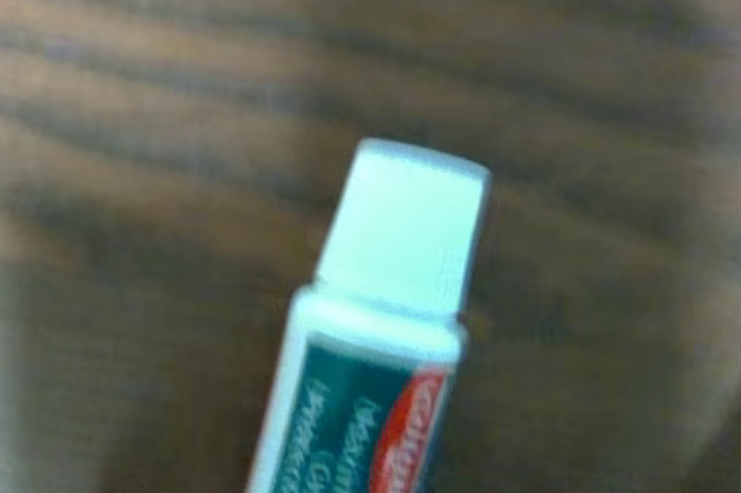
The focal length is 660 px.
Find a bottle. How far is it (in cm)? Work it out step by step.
Pixel: (374, 339)
Opposite edges: (268, 404), (429, 445)
Apparent span = √((429 − 268)² + (445 − 404)²) = 166 px
Physical span ≈ 2.1 cm
Distance from the camera = focal length × physical span / apparent span = 660 × 2.1 / 166 = 8.3 cm
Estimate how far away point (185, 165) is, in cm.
9.7
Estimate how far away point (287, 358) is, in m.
0.085
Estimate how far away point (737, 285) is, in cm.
9.5
